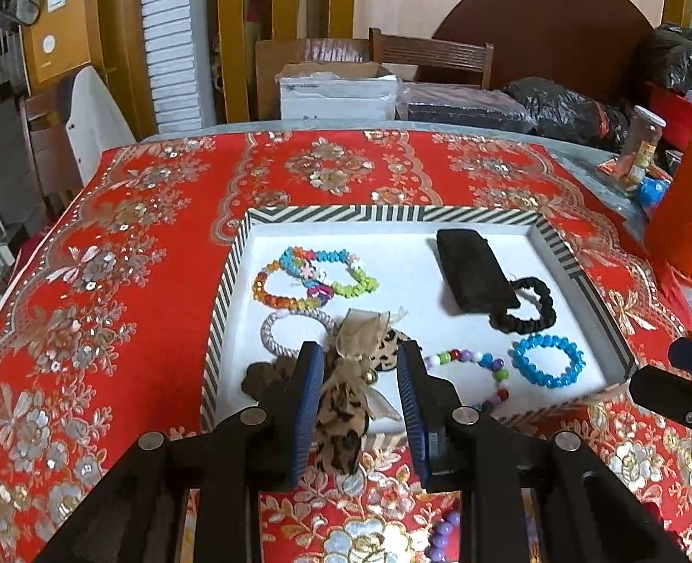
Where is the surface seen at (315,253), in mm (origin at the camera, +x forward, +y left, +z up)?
(331, 29, 27)

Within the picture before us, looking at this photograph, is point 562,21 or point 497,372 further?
point 562,21

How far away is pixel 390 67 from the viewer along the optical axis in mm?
1030

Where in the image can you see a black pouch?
[473,274]

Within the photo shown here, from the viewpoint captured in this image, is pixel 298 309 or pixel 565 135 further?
pixel 565 135

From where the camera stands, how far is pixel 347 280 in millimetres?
311

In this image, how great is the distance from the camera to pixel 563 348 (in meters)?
0.255

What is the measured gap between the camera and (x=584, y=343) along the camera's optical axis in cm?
26.0

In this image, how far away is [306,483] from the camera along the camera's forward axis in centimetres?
19.0

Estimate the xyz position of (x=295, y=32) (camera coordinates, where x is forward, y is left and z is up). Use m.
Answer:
(0.852, 0.167, 0.768)

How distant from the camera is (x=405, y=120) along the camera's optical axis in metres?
0.667

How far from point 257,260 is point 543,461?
0.986ft

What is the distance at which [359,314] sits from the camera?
9.74 inches

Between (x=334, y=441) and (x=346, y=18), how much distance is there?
1088mm

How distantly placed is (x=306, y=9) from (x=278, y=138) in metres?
0.745

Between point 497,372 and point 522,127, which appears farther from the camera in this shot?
point 522,127

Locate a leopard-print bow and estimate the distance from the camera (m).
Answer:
(356, 368), 0.202 m

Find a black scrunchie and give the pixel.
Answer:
(525, 304)

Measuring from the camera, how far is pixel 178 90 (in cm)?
93.1

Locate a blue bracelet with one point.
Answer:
(548, 360)

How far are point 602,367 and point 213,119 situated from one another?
1.350 metres
